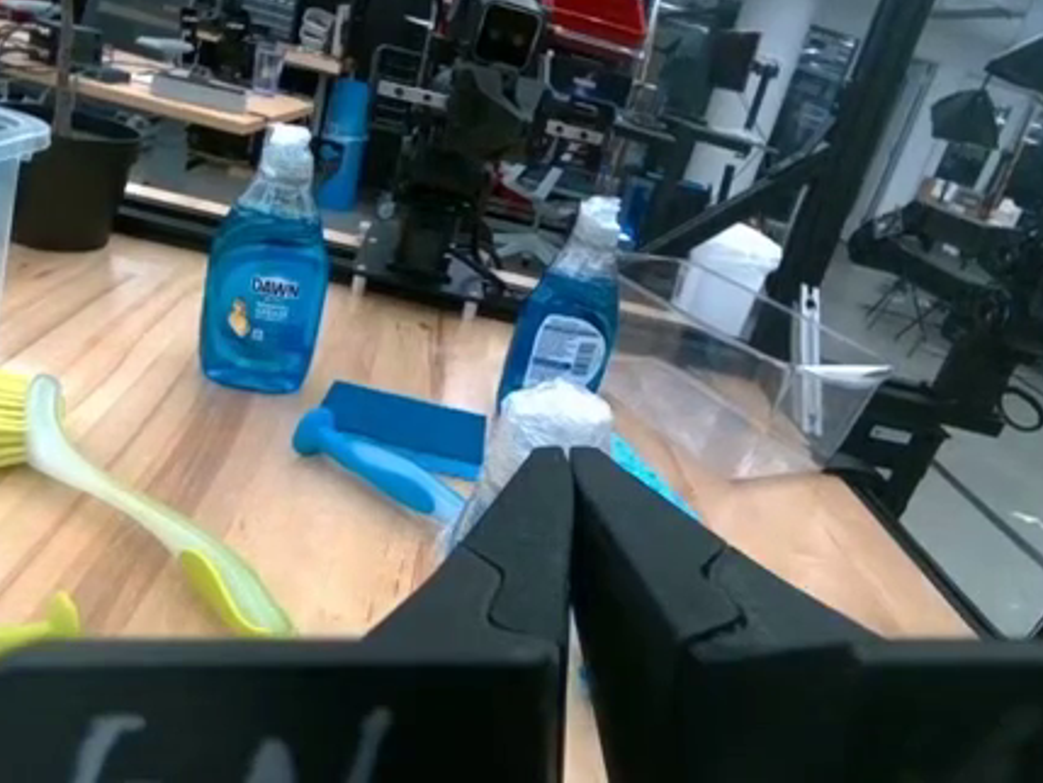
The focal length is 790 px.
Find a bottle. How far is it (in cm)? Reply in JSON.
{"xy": [263, 297], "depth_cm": 48.6}
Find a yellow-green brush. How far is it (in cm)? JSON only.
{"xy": [10, 434], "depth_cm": 36.1}
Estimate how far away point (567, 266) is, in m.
0.529
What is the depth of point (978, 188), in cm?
501.1
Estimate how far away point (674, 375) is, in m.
0.593
